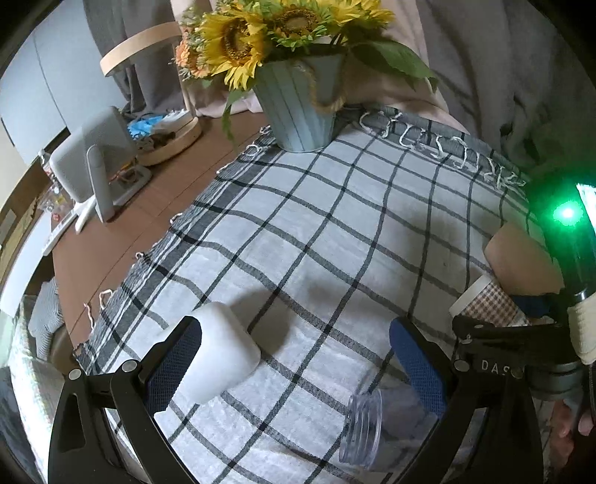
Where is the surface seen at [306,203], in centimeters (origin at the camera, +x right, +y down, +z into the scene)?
(1.4, -6.0, 27.6)

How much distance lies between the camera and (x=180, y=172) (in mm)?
370

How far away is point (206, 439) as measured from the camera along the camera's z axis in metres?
0.14

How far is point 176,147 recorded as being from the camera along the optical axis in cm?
40.0

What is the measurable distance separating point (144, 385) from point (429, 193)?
0.34 m

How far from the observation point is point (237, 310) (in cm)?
21.1

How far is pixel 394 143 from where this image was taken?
0.34 meters

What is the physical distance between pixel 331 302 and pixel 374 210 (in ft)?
0.41

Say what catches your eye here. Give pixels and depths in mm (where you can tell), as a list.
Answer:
- white cup [220, 349]: 137 mm
- round tray [171, 138]: 399 mm
- clear plastic cup [376, 424]
- stand [93, 163]

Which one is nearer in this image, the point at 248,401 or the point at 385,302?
the point at 248,401

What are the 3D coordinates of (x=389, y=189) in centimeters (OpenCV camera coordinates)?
(12.5, -8.4, 27.6)

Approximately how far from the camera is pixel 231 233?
0.851 feet

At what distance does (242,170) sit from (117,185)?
305 mm

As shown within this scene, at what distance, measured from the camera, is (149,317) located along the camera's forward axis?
0.21 m

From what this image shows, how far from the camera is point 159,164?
40.7 centimetres

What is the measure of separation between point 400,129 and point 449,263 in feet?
0.83

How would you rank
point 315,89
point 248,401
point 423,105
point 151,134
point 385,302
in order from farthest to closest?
point 151,134 > point 423,105 > point 315,89 > point 385,302 > point 248,401
